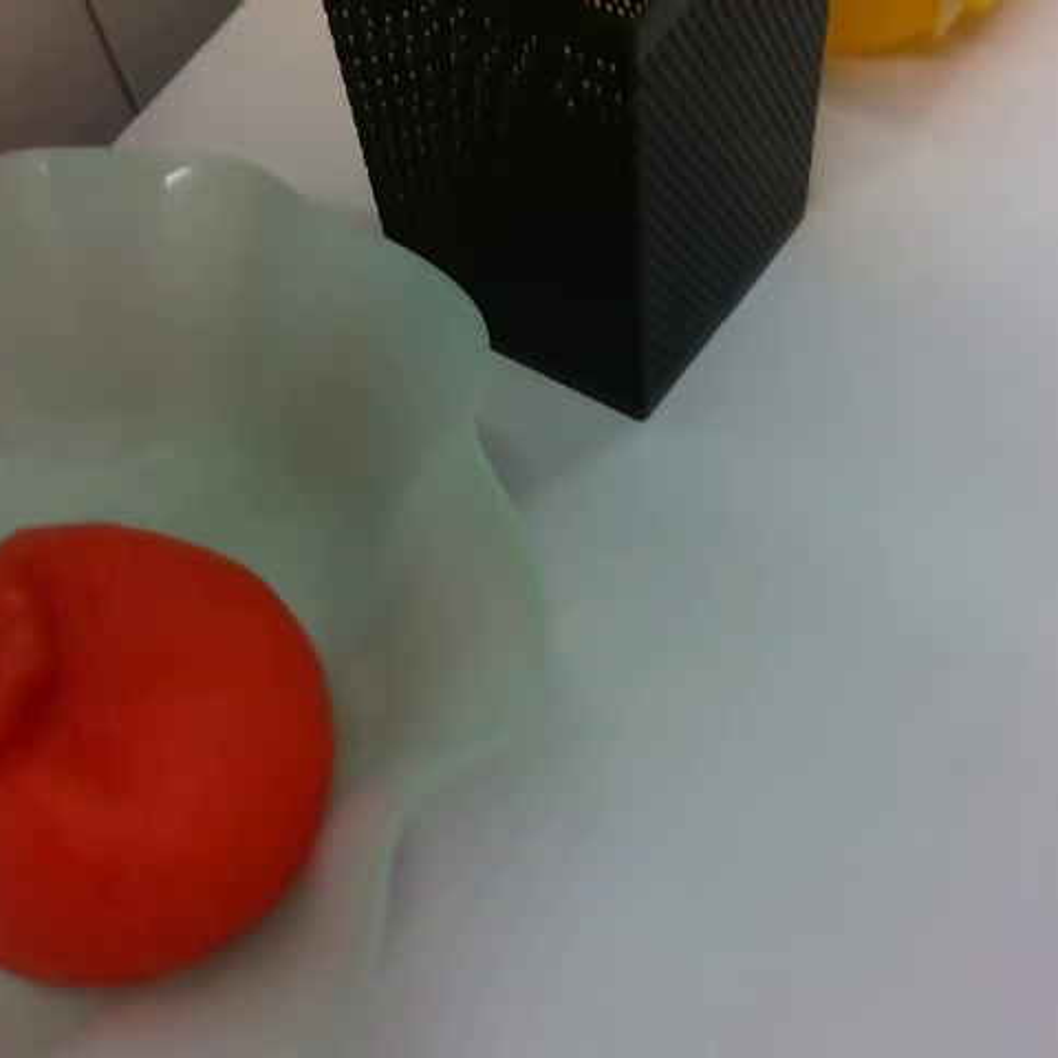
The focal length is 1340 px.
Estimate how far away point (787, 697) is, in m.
0.26
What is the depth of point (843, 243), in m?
0.32
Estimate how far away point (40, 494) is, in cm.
31.8
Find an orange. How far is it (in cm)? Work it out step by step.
Pixel: (111, 761)
Edge pixels: (88, 525), (146, 980)
Size in the image = √((146 - 88)² + (980 - 525)²) = 459 px
True size ≈ 8.2 cm
Depth = focal length · true size / size in the image = 1340 · 8.2 / 459 = 23.9 cm
